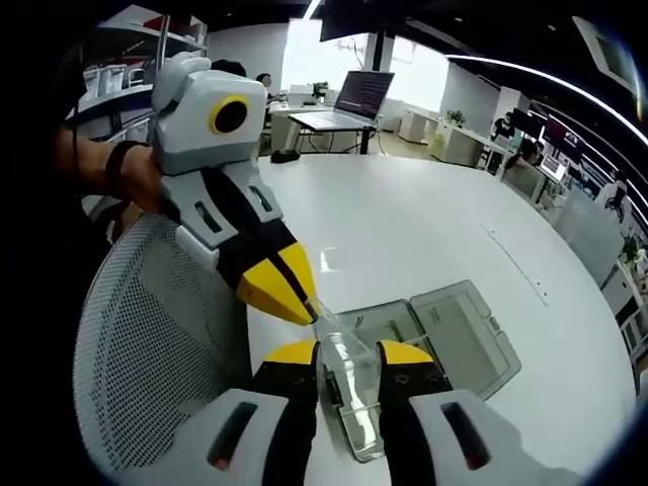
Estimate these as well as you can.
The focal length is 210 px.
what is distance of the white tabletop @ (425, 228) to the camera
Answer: 450 mm, roughly.
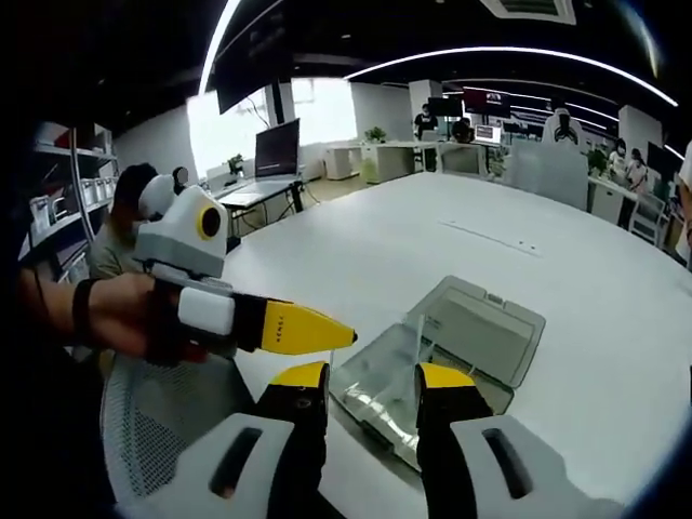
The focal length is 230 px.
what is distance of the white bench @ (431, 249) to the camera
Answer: 490 mm, roughly.
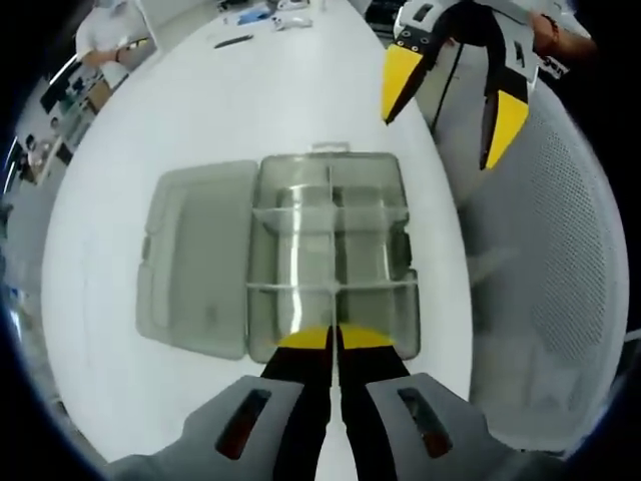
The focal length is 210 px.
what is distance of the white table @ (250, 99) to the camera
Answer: 264 mm, roughly.
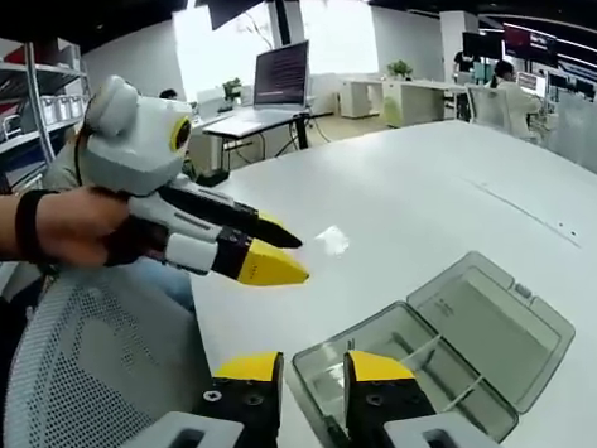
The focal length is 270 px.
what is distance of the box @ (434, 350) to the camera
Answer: 192 mm, roughly.
